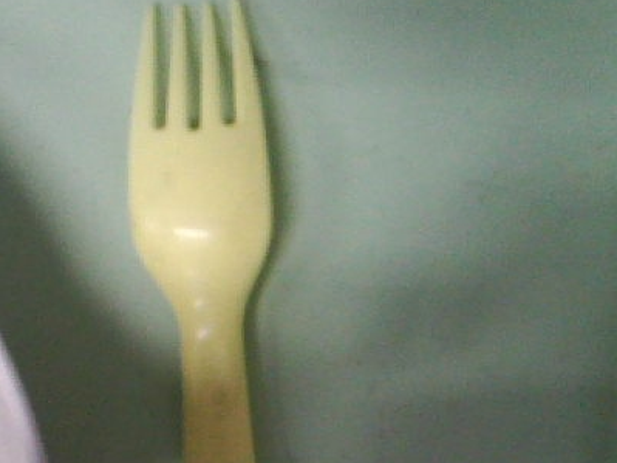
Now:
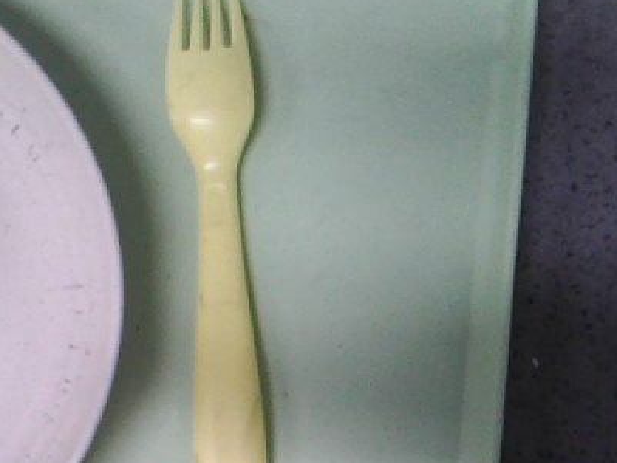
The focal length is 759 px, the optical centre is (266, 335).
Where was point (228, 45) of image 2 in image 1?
[230, 121]
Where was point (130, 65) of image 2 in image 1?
[67, 139]
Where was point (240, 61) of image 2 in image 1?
[250, 147]
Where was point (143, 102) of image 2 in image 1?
[89, 201]
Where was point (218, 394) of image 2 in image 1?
out of view
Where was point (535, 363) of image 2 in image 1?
out of view
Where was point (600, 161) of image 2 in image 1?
out of view
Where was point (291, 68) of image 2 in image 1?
[329, 148]
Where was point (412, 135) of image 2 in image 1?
[519, 258]
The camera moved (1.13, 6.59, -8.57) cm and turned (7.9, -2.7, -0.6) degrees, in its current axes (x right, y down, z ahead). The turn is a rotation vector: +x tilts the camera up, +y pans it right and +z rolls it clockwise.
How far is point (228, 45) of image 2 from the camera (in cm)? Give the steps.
Match in image 1: (230, 121)
Lens distortion: small
With the camera's turn undone = (230, 121) rotated by (-7.9, 2.7, 0.6) degrees = (268, 230)
Parallax in y = 230 - 45 = 185 px
Pixels from centre = 230 - 335 = -105 px
Depth = (focal length · move down - pixels from centre · move ahead) / parallax = (759 · 6.59 - (-105) · (-8.57)) / 185 = (5001.81 - 899.85) / 185 = 4101.96 / 185 = 22.2 cm
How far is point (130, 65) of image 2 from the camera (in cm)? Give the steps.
Match in image 1: (67, 139)
Lens distortion: small
With the camera's turn undone = (67, 139) rotated by (-7.9, 2.7, 0.6) degrees = (111, 247)
Parallax in y = 247 - 65 = 182 px
Pixels from centre = 247 - 335 = -88 px
Depth = (focal length · move down - pixels from centre · move ahead) / parallax = (759 · 6.59 - (-88) · (-8.57)) / 182 = (5001.81 - 754.16) / 182 = 4247.65 / 182 = 23.3 cm
